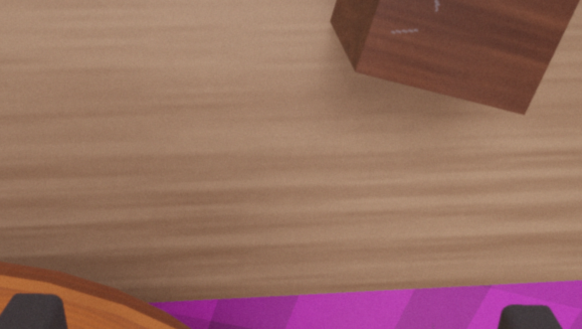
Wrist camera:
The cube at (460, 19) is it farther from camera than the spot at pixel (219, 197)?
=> No
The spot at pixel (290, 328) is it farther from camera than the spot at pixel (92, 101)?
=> Yes
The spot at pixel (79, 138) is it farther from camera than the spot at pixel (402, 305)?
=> No
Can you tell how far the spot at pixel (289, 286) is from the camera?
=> 20.2 cm
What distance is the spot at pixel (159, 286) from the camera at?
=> 19.8 cm
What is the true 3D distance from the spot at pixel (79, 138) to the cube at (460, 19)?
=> 10.2 cm
